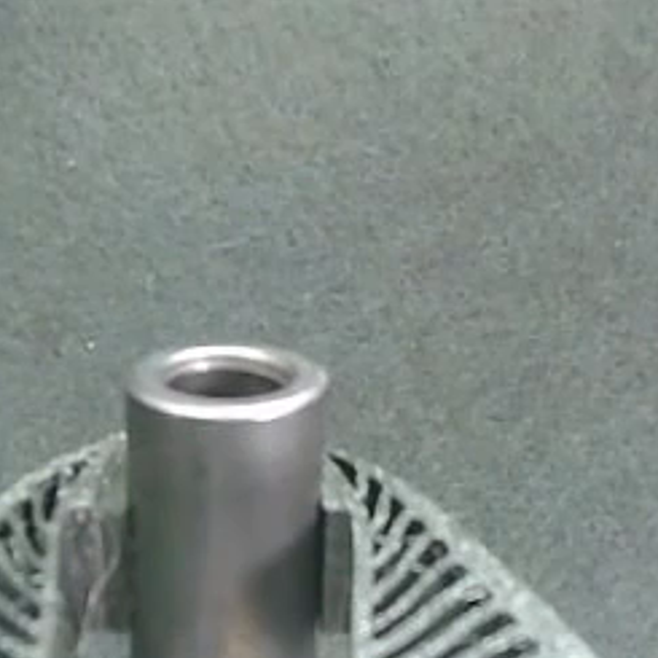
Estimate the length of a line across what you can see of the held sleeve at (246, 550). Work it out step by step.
Real size: about 1.9 cm
Opposite edges: (124, 549), (321, 552)
Apparent size = sqrt((321 - 124)^2 + (552 - 549)^2) = 197 px
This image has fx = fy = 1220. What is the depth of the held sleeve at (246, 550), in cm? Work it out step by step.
Distance from the camera = focal length * real size / apparent size = 1220 * 1.9 / 197 = 11.8 cm
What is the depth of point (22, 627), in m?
0.101
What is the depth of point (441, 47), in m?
0.228
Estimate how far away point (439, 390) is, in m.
0.198
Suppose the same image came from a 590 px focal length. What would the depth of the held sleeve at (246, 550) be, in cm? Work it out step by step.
Distance from the camera = focal length * real size / apparent size = 590 * 1.9 / 197 = 5.7 cm
